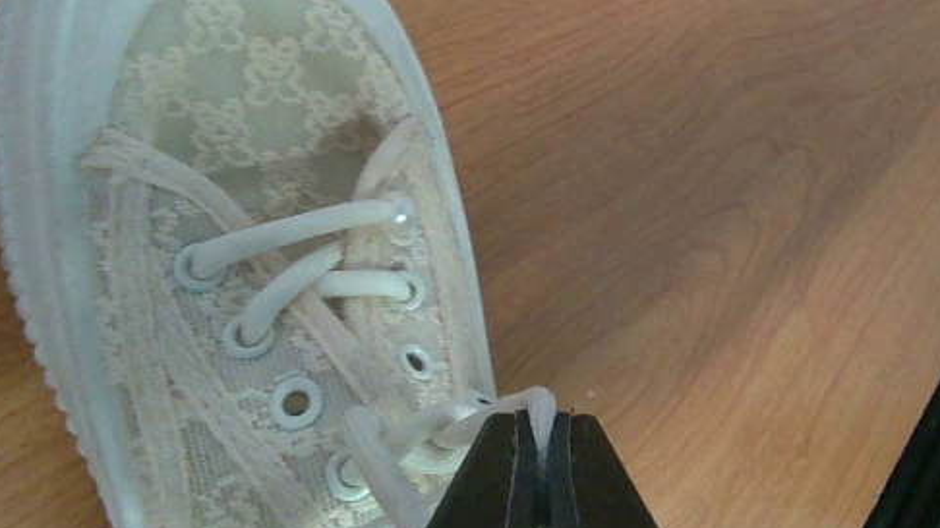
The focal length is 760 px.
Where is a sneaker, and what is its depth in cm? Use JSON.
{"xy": [233, 231], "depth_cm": 14.0}
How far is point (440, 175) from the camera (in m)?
0.174
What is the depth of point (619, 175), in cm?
28.1
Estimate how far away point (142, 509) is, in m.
0.128
